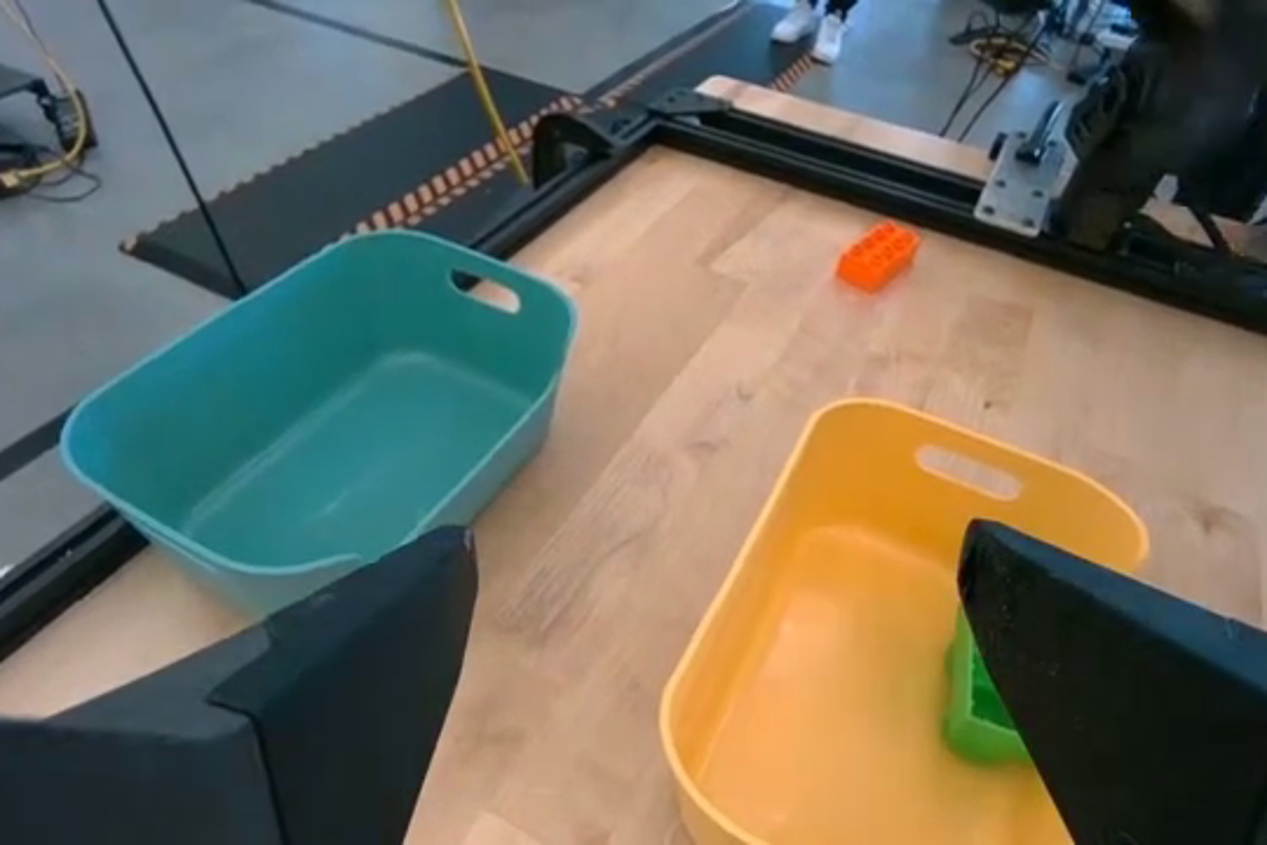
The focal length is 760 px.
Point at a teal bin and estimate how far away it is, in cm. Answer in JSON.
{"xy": [332, 423], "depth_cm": 41.4}
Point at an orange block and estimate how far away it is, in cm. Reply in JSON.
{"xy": [881, 257], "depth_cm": 55.1}
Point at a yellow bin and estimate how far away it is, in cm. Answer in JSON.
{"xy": [812, 764], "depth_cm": 30.5}
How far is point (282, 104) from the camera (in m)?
2.518
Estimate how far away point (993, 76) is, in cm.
328.4
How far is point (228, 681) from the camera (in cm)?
6.3
